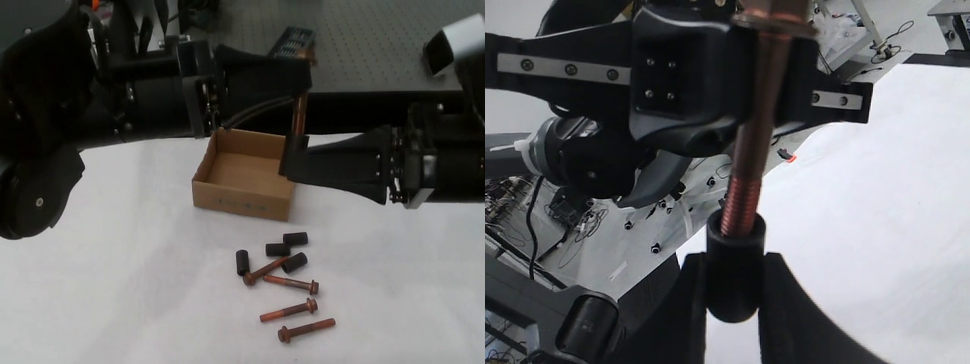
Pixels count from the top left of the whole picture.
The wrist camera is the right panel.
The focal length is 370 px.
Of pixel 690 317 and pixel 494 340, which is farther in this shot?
pixel 494 340

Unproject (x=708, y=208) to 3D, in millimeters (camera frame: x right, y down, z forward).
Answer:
(-162, 303, 2599)

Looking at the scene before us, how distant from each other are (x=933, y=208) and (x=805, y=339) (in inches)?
17.87

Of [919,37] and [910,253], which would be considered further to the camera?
[919,37]

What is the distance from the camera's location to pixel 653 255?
2.608 metres

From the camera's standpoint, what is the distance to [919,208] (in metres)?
0.476

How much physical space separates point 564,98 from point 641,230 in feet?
9.911

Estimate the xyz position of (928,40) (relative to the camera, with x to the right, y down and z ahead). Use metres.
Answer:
(1.208, -0.764, 2.313)

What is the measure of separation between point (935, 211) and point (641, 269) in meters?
2.355

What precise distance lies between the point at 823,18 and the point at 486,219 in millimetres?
3239

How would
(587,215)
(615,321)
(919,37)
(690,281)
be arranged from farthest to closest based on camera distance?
(587,215) → (919,37) → (615,321) → (690,281)

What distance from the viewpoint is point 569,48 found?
0.144m

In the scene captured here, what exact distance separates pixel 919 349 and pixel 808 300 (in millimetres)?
340

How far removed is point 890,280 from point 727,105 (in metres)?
0.412

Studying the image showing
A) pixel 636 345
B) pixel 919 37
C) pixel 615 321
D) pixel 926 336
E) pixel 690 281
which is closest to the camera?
pixel 636 345

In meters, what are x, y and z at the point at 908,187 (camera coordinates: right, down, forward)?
(0.241, 0.030, 0.512)

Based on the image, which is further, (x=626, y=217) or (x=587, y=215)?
(x=587, y=215)

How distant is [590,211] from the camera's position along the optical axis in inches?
159.88

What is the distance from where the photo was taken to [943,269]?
15.64 inches

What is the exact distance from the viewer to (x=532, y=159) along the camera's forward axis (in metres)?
0.260

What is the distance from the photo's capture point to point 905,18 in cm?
278.3

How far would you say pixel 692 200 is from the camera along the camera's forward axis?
2.768 metres

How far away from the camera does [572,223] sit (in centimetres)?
397.9
